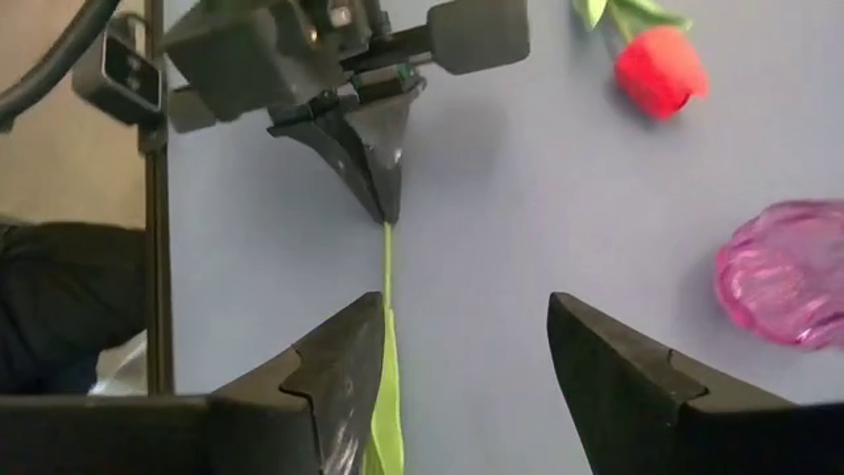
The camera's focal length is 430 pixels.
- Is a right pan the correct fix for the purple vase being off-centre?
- yes
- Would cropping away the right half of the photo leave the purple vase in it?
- no
